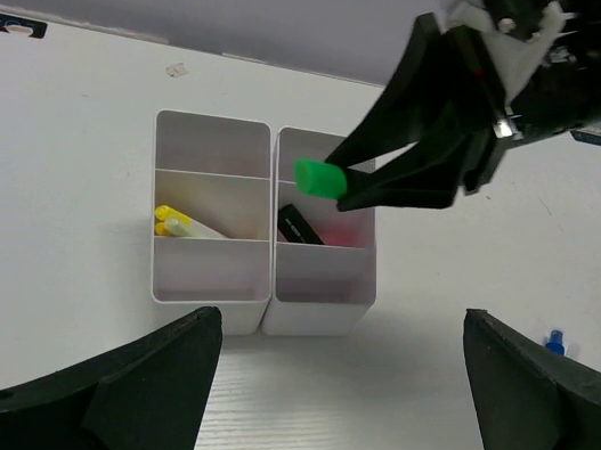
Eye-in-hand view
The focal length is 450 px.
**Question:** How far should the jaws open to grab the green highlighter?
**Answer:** 0.023 m

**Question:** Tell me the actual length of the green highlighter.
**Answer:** 0.035 m

